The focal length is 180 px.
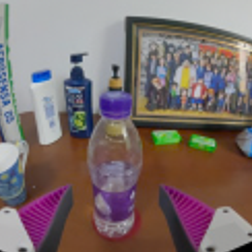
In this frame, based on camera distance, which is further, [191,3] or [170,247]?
[191,3]

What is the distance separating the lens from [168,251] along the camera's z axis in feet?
0.789

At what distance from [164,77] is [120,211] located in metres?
0.434

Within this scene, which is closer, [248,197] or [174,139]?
[248,197]

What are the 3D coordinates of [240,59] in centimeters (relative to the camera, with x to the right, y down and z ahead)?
(41.4, -23.3, 51.4)

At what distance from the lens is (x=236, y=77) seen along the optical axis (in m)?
0.536

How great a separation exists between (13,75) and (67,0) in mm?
346

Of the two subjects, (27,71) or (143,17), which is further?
(27,71)

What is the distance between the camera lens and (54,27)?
1.691 feet

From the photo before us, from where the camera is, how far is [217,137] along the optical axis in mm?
557

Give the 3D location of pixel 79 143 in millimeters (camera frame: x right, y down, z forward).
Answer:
(-131, 51, 500)

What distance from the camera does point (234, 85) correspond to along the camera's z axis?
0.545 metres

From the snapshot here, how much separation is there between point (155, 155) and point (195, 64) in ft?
1.026

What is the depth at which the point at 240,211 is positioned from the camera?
0.975 feet

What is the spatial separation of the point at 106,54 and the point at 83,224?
1.665 ft

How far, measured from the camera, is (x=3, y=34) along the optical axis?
28.3 centimetres

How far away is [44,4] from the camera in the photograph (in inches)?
18.52
